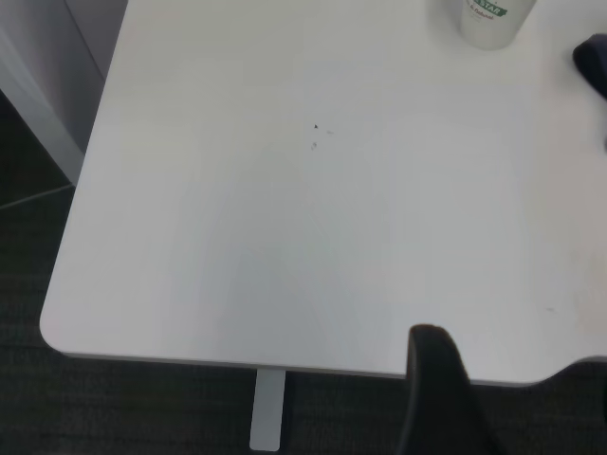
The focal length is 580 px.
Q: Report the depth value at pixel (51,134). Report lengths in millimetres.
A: Close to 620 millimetres.
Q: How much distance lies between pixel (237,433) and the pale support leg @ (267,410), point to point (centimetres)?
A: That's roughly 8.3 centimetres.
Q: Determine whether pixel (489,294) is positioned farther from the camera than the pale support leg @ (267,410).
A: no
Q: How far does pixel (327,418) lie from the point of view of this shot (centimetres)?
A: 132.5 centimetres or so.
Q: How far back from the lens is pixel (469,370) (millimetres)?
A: 468 millimetres or so.
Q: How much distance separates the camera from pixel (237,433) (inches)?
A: Roughly 51.6 inches from the viewpoint.
